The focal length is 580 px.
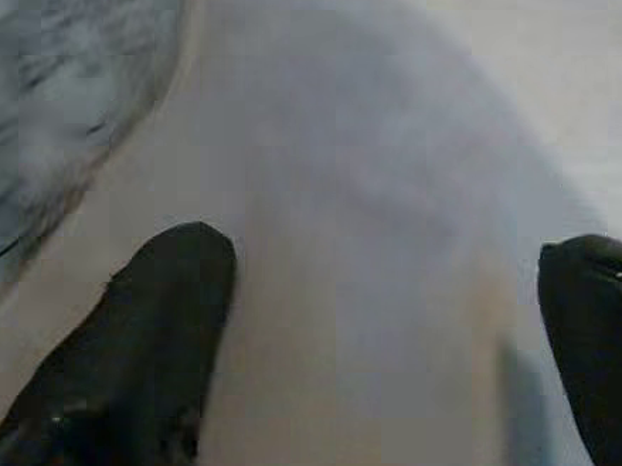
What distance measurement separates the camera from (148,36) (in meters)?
0.22

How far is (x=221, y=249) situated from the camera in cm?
10.2

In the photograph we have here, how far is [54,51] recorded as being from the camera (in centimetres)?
16.1

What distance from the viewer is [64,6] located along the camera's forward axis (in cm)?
17.0

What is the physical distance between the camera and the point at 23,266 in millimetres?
140

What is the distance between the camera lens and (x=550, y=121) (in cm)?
53.6

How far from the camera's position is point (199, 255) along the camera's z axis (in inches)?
3.64

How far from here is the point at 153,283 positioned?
0.08 metres
